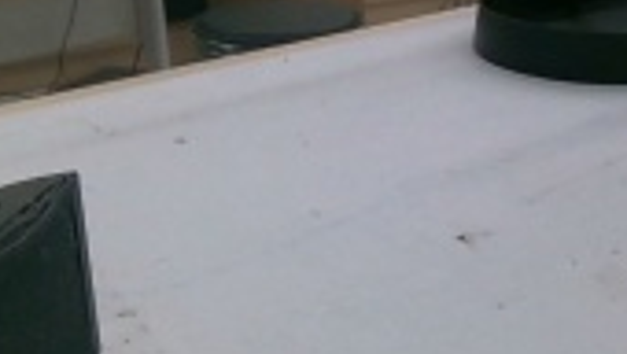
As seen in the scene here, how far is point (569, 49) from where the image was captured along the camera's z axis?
43.1 cm

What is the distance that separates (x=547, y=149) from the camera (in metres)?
0.349

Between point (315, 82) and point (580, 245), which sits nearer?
point (580, 245)

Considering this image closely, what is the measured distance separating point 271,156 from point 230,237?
0.075 meters

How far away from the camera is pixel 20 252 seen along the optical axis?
7.7 cm

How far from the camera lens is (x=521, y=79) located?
0.444 m

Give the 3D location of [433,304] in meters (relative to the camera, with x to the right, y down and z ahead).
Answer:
(0.037, 0.039, 0.242)

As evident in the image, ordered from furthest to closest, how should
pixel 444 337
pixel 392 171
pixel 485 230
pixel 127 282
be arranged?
1. pixel 392 171
2. pixel 485 230
3. pixel 127 282
4. pixel 444 337

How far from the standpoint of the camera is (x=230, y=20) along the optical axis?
1416 mm

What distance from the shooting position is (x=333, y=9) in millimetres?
1481

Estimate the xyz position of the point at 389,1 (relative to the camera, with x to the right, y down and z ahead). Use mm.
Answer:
(301, -684, 3105)

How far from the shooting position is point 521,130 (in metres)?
0.373

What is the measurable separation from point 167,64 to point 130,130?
1.749 meters

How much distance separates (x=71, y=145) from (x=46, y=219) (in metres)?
0.303

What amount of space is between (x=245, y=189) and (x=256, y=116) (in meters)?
0.085

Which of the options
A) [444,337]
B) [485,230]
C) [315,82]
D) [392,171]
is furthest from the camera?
[315,82]

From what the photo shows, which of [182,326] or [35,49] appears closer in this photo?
[182,326]

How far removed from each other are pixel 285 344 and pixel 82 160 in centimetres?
16.6

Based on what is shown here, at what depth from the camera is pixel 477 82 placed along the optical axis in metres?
0.441

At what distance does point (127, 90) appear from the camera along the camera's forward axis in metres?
0.443

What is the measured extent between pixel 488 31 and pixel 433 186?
18.4 cm

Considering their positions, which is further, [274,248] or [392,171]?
[392,171]

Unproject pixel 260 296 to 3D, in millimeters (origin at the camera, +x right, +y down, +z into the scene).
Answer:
(-16, 37, 251)
